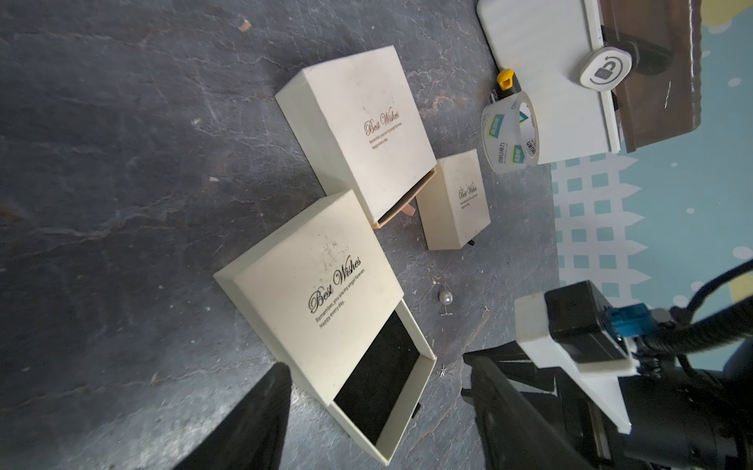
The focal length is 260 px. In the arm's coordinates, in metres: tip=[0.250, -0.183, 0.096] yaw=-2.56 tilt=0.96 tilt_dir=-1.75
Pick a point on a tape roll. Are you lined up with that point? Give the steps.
Tape roll: pixel (508, 116)
Where the gripper would land if it went straight down: (309, 349)
Offset right in the picture: about 0.285 m
Offset up in the picture: about 0.234 m
Picture right, in the arm's axes = (cos(yaw), sin(yaw)) = (cos(-2.56), sin(-2.56)) = (-0.836, -0.549)
Picture up, in the arm's axes = (-sin(yaw), cos(yaw)) = (0.549, -0.836)
Move = offset right * picture right + offset up * picture up = 0.285 * (-0.836, -0.549) + 0.234 * (0.549, -0.836) = (-0.110, -0.352) m
New position = tip + move = (0.250, -0.183) + (-0.110, -0.352) = (0.140, -0.535) m
Length of the move = sqrt((-0.110)^2 + (-0.352)^2) = 0.369 m
Lined up (within 0.02 m)? 0.369 >= 0.02, so no
